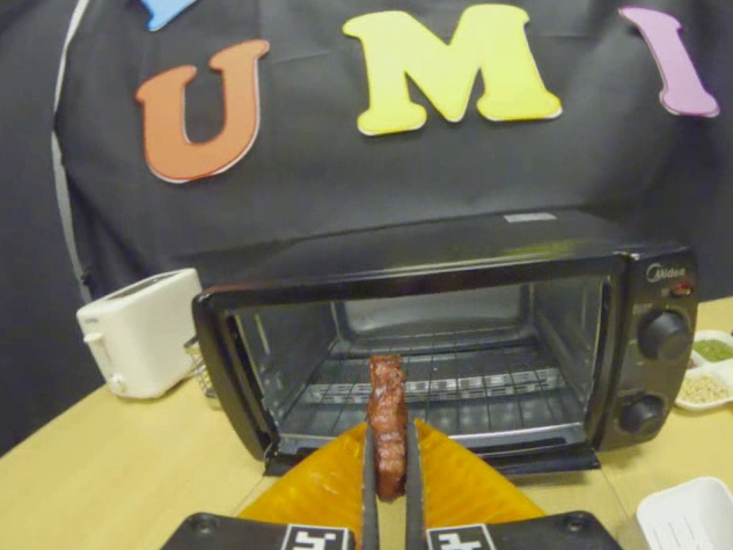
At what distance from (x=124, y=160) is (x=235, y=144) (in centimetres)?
29.6

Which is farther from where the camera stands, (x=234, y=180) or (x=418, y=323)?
(x=234, y=180)

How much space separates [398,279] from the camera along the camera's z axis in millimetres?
206

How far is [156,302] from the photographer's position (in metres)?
0.49

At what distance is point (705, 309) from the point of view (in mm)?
426

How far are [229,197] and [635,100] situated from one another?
78.8cm

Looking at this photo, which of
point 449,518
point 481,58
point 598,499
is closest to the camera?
point 449,518

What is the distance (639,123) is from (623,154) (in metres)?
0.09

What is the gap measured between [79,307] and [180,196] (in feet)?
1.35

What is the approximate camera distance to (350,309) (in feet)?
1.57

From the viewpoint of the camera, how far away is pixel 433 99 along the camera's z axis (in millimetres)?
562

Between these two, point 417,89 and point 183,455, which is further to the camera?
point 417,89

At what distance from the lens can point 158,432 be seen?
1.222 ft

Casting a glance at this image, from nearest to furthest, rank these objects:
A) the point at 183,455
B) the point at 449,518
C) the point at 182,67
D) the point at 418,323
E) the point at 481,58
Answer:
the point at 449,518
the point at 183,455
the point at 418,323
the point at 481,58
the point at 182,67

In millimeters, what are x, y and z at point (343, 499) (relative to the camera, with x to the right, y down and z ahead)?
(-8, 69, 83)

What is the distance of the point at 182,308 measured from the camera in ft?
1.78

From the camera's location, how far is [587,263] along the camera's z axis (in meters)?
0.18

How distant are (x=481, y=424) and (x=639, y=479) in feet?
0.51

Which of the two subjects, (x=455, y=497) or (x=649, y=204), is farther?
(x=649, y=204)

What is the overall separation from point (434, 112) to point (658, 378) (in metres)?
0.56

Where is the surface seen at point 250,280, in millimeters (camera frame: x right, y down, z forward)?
(-77, 4, 239)

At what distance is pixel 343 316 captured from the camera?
1.556 ft

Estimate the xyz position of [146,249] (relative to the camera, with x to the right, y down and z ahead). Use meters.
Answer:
(-0.475, -0.063, 0.701)
